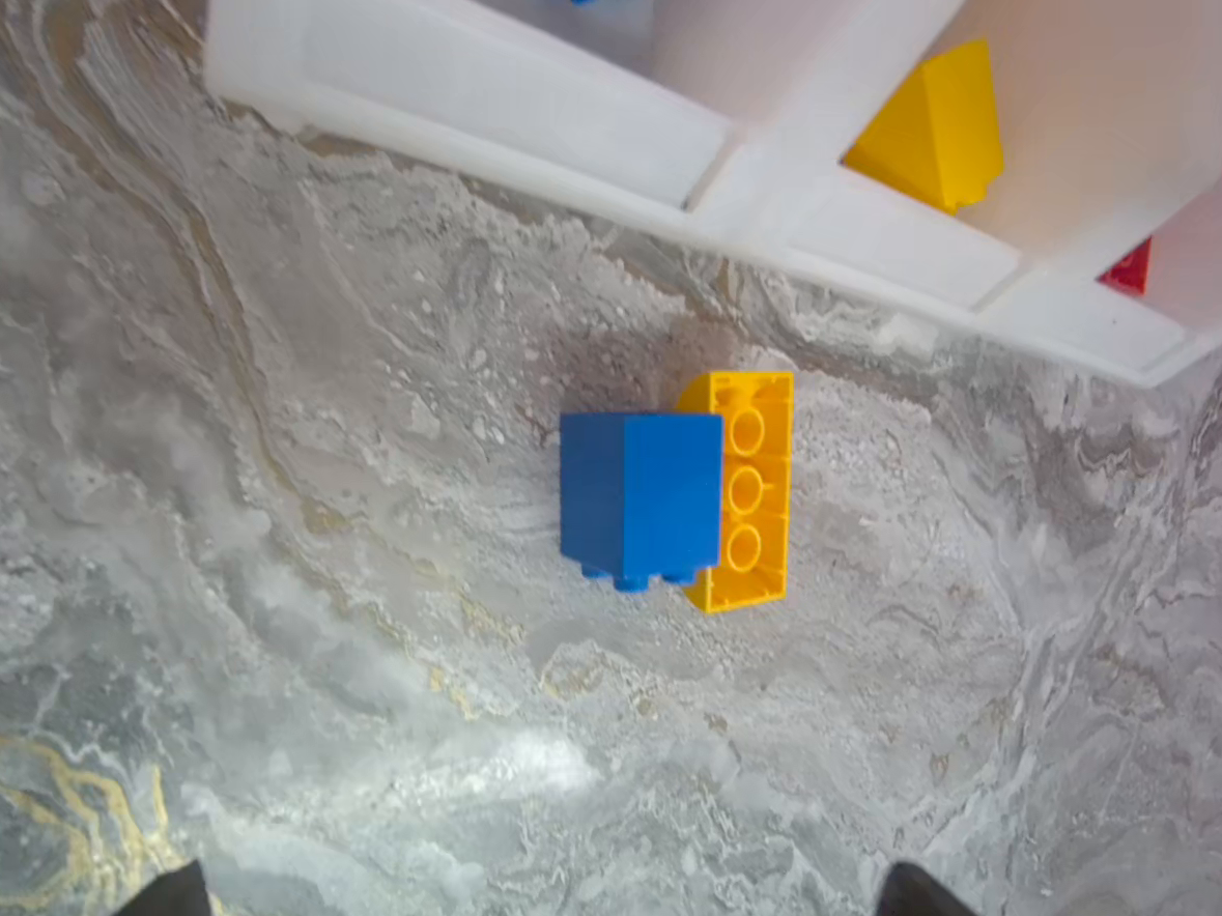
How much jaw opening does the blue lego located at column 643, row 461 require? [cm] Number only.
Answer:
4.3
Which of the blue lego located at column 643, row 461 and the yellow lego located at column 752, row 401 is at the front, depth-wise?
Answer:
blue lego
